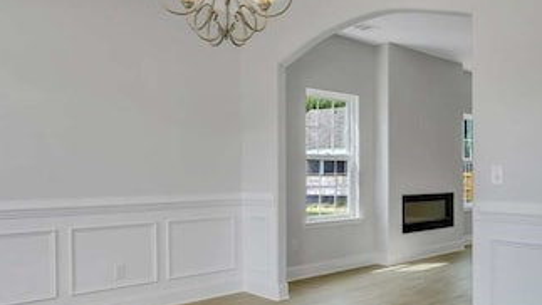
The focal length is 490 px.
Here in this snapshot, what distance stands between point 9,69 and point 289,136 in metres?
2.93

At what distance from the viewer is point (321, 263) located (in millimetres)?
5758

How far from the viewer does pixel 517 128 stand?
292 cm

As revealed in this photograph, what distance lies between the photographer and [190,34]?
466cm

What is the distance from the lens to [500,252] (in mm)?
2976

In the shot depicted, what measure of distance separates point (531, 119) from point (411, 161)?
3.93 meters

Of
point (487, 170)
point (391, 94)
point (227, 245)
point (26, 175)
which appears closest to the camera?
point (487, 170)

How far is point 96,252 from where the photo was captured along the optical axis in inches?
160

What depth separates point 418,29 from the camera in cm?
579

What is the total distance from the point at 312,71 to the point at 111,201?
9.30 ft

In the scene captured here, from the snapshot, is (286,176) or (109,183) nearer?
(109,183)

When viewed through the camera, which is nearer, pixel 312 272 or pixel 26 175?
pixel 26 175

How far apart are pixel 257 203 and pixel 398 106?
2840 millimetres

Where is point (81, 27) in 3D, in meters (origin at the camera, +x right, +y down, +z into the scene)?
(-1.53, -1.00, 4.06)

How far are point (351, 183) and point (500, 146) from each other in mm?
3356

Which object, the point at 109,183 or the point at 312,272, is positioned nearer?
the point at 109,183

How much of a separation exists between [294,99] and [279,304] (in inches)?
94.1

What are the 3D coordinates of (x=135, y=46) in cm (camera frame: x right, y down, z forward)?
(-117, -92, 434)

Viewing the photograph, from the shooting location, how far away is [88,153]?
4.05 metres

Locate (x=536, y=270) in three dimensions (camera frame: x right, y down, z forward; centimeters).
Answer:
(159, 71, 280)

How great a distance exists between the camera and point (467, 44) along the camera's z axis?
6467mm

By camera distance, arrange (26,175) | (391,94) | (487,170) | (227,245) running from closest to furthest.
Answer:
(487,170)
(26,175)
(227,245)
(391,94)

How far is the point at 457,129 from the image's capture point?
753 centimetres
